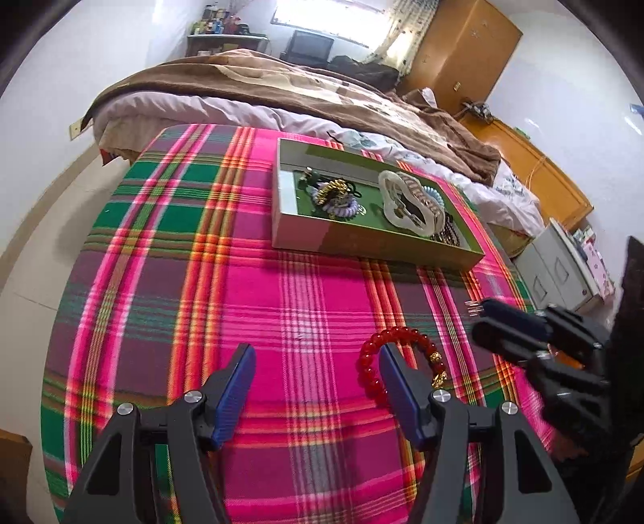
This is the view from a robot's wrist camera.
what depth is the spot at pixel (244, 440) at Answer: It's 112 mm away.
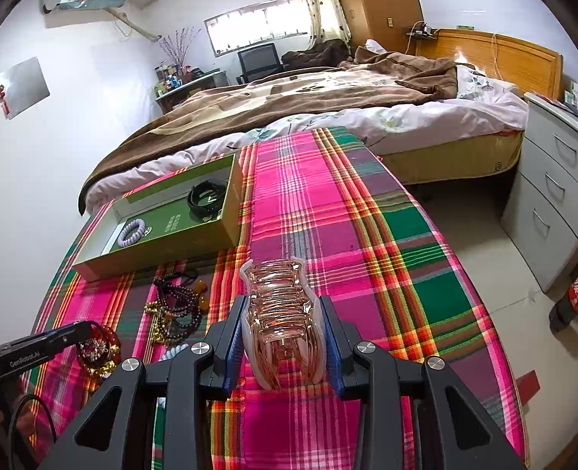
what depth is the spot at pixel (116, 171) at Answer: It's 679 mm away.
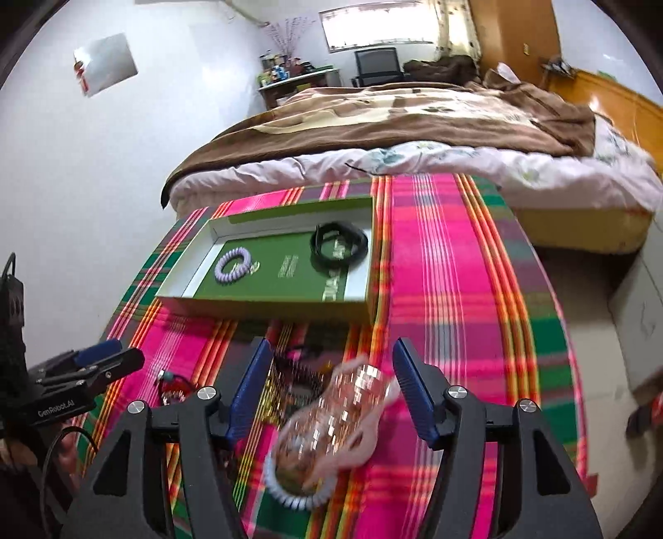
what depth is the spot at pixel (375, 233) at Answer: It's 258 mm away.
